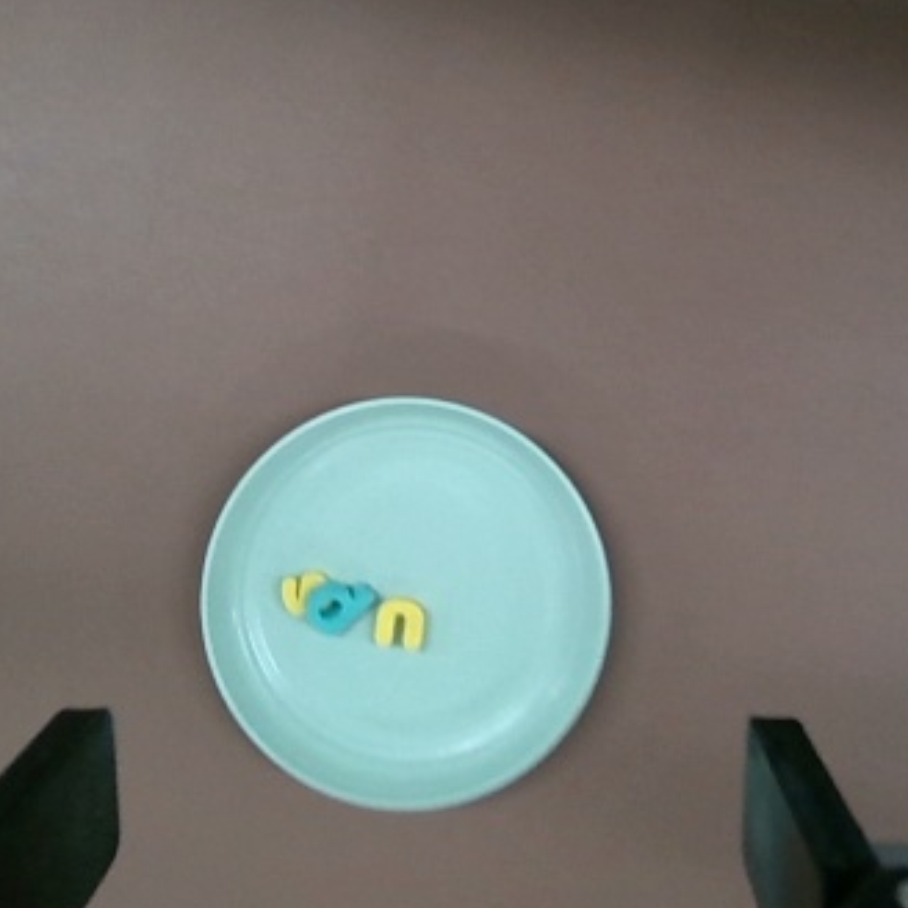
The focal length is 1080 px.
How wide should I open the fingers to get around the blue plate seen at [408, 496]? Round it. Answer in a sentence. The span of the blue plate seen at [408, 496] from edge to edge is 0.20 m.
